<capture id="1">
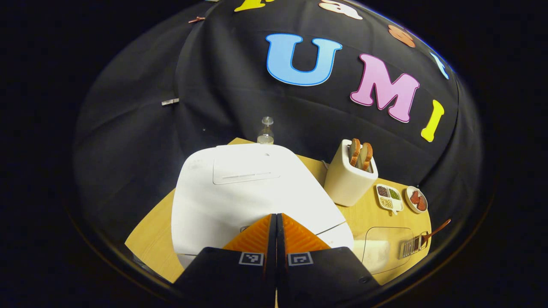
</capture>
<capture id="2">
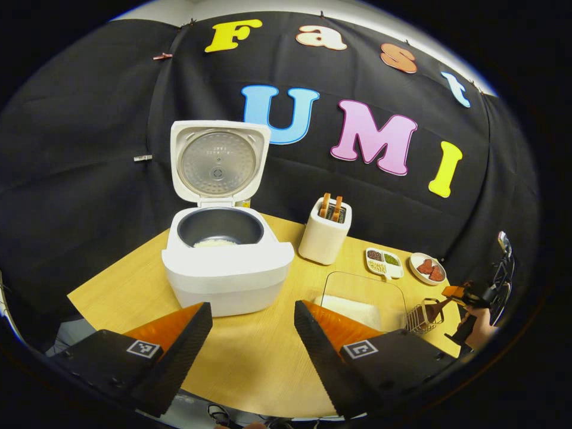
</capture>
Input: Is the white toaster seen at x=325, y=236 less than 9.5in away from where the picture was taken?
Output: no
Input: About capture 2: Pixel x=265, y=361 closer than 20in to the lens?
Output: yes
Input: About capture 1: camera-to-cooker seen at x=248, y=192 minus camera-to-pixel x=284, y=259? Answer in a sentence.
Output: The depth offset of the cooker seen at x=248, y=192 relative to pixel x=284, y=259 is 4.9in.
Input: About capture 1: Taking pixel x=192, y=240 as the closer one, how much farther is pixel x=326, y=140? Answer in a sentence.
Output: The depth offset of pixel x=326, y=140 relative to pixel x=192, y=240 is 18.9in.
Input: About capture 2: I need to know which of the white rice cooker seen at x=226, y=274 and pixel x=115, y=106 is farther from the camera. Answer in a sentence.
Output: For the white rice cooker seen at x=226, y=274 versus pixel x=115, y=106, the deeper object is pixel x=115, y=106.
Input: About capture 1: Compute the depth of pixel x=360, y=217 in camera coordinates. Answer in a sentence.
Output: The depth of pixel x=360, y=217 is 13.8in.
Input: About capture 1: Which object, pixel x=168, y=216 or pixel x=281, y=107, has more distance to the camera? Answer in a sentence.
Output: Of pixel x=168, y=216 and pixel x=281, y=107, the camera is farther from pixel x=281, y=107.
